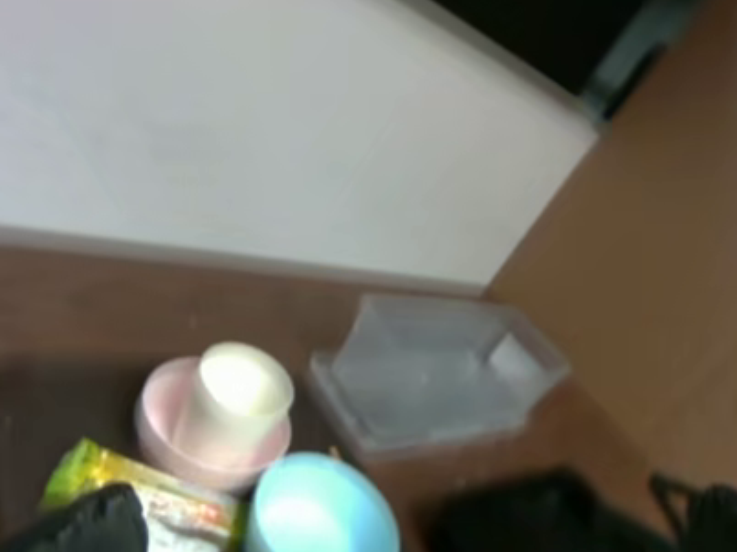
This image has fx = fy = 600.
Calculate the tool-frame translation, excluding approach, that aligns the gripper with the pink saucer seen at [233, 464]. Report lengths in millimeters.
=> 133mm to the left; 230mm down
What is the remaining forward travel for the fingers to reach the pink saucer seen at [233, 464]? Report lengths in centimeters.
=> 28cm
